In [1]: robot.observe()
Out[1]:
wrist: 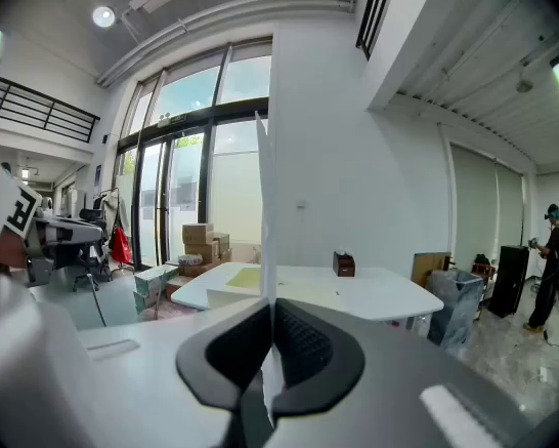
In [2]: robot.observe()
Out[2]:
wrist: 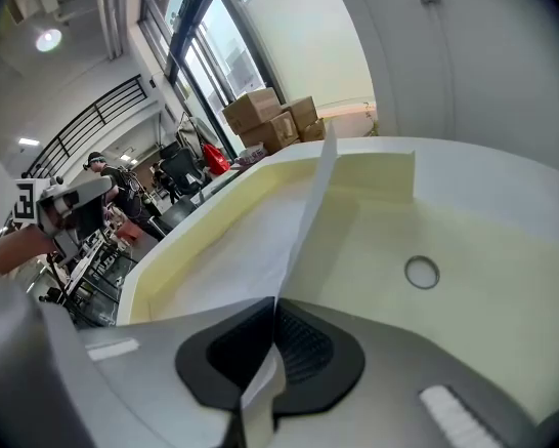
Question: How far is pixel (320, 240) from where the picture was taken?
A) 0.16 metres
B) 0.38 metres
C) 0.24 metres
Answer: A

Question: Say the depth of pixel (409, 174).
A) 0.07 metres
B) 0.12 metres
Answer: B

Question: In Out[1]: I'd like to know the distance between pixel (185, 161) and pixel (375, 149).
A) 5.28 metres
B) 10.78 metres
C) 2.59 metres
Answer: C

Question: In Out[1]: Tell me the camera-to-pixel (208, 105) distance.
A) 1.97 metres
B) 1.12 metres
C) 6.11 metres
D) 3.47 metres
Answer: A

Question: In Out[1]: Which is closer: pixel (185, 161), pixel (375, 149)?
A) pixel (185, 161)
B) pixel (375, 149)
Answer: B

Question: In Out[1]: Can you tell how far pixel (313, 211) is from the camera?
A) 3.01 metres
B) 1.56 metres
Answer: B

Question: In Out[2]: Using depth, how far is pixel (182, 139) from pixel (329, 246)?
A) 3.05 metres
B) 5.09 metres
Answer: A

